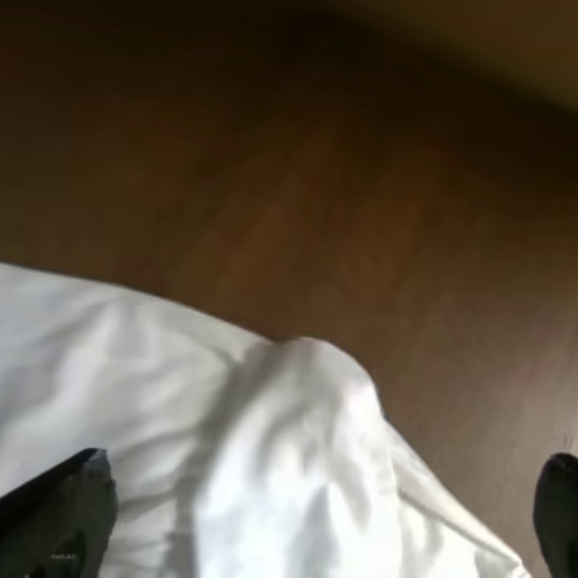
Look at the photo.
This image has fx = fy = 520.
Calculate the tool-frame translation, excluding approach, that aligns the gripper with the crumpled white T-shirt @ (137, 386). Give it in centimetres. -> It's 9.0 centimetres to the left and 7.5 centimetres down.
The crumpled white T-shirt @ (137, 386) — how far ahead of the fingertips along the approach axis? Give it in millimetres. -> Still 133 millimetres.
